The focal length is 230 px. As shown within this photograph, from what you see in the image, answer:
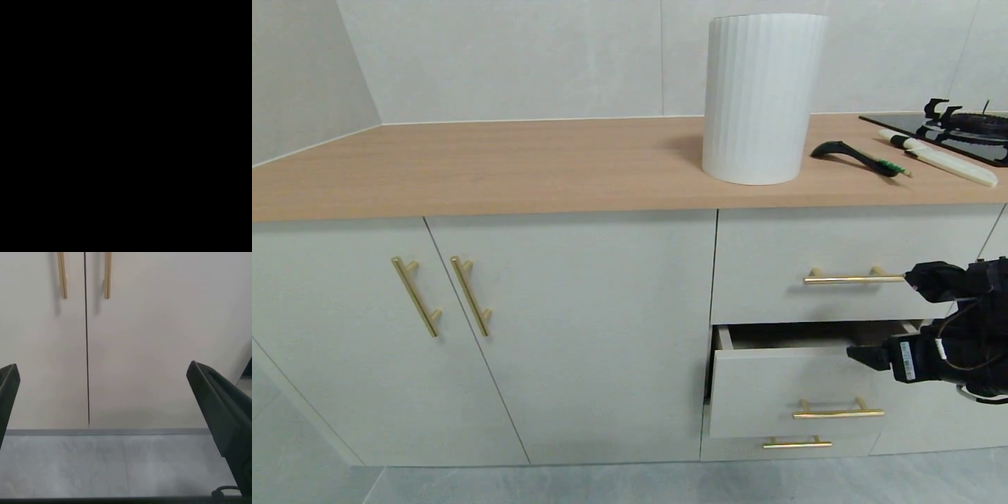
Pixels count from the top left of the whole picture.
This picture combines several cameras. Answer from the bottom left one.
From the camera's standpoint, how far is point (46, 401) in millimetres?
594

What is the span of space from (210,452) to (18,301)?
2.468 ft

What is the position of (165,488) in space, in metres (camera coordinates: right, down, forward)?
(0.116, 0.335, 0.722)

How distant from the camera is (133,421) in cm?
70.9

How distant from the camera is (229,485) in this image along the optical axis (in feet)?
2.49

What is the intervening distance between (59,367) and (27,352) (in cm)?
8.2

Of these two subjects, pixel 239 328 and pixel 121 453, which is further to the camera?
pixel 121 453

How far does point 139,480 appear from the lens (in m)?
0.72

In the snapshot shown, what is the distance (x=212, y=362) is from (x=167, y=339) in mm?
146

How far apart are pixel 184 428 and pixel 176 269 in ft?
1.69

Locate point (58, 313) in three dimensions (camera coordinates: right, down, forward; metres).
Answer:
(-0.134, -0.127, 0.437)

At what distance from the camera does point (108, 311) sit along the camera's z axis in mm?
453

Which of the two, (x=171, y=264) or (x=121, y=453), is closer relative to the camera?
(x=171, y=264)

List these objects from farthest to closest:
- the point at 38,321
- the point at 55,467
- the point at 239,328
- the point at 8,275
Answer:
the point at 55,467, the point at 239,328, the point at 38,321, the point at 8,275

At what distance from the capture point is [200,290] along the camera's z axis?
458 millimetres

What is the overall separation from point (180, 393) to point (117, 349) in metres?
0.24

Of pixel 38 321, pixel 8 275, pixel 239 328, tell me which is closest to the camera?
pixel 8 275

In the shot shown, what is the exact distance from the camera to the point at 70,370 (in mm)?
536

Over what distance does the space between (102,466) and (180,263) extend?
598 mm

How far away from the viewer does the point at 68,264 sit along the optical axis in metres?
0.38

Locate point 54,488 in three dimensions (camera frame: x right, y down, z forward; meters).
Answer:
(-0.213, 0.332, 0.657)

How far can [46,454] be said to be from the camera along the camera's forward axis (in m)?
0.72

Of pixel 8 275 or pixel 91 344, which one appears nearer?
pixel 8 275
